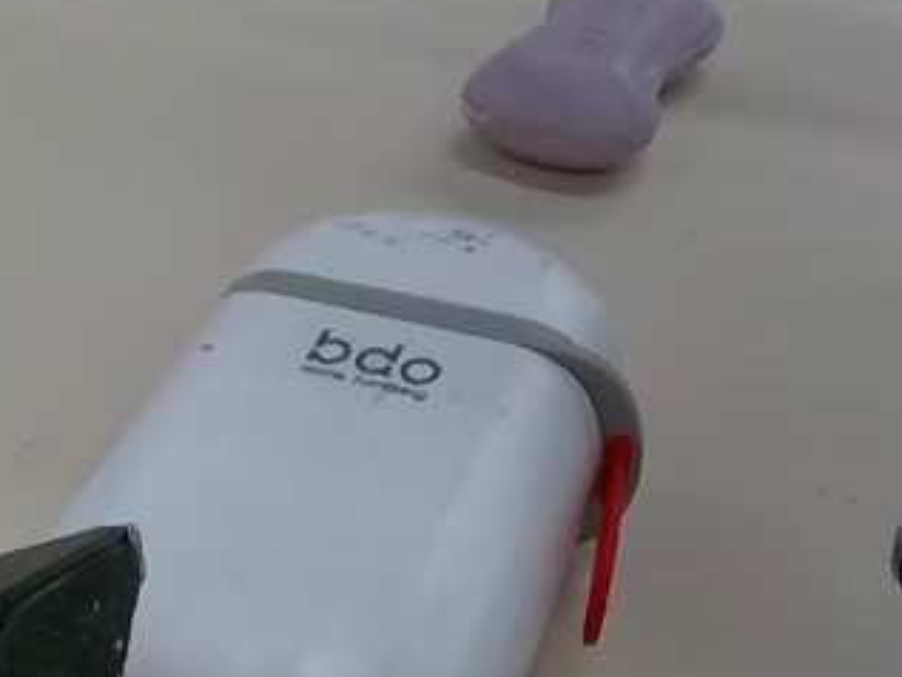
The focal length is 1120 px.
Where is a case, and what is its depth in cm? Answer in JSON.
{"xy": [357, 550], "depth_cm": 13.0}
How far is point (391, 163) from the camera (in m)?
0.27
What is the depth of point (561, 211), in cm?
25.4
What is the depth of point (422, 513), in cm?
13.5
